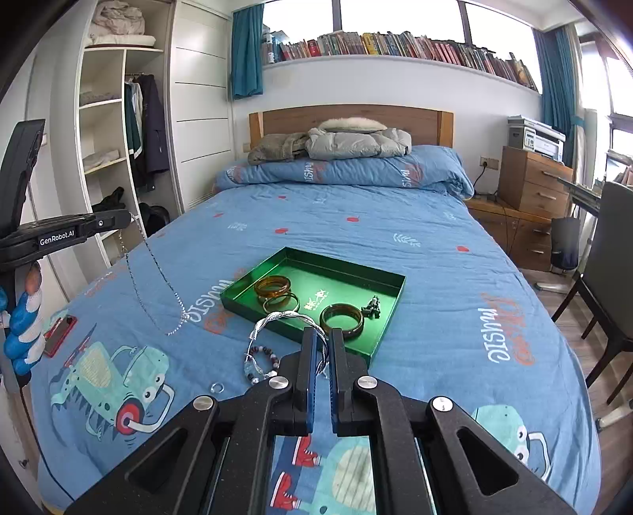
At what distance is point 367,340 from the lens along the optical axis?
1.243 ft

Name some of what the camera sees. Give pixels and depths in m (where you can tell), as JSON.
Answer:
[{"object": "twisted silver bangle", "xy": [283, 315]}, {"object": "red phone", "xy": [59, 333]}, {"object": "dark green bangle", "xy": [341, 306]}, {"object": "small silver ring", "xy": [217, 387]}, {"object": "small dark trinket", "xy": [372, 307], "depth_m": 0.427}, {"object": "chain", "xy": [183, 313]}]

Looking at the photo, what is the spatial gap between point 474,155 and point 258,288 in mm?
1857

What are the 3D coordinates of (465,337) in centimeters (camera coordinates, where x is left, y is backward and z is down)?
(-25.0, -36.1, 11.7)

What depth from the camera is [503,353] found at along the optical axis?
0.315 metres

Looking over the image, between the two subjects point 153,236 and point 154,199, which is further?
point 154,199

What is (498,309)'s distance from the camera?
41.1 centimetres

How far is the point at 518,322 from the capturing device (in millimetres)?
372

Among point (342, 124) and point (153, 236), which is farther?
point (342, 124)

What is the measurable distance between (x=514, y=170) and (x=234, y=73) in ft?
7.537

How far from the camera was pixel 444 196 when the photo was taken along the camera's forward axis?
1.178 meters

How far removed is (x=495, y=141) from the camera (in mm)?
1332

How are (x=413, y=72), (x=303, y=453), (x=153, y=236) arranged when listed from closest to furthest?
(x=303, y=453), (x=153, y=236), (x=413, y=72)

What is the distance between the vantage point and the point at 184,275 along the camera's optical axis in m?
0.560

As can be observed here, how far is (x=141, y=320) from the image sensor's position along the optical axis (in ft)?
1.375

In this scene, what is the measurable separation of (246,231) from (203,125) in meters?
1.343

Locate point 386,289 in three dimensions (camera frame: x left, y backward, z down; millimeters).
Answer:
(-131, -488, 40)

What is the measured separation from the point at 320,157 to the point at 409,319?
1146 millimetres
